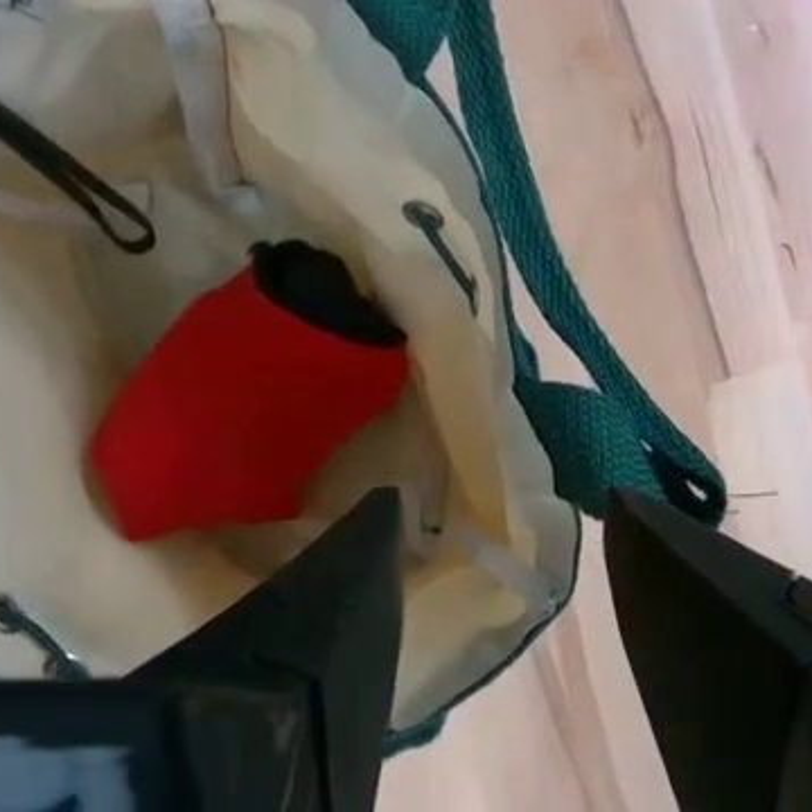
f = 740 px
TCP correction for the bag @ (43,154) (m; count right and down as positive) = -0.115, -0.050
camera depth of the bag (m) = 0.188
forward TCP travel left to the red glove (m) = 0.115
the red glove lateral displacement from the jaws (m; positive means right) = -0.063
